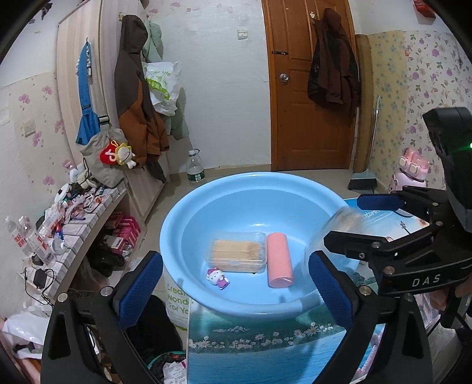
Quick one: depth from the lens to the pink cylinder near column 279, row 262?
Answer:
23.8 centimetres
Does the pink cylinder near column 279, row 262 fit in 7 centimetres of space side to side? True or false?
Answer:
True
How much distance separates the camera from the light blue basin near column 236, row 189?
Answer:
32.5 centimetres
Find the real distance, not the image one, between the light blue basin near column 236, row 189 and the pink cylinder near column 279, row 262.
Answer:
15.0 centimetres
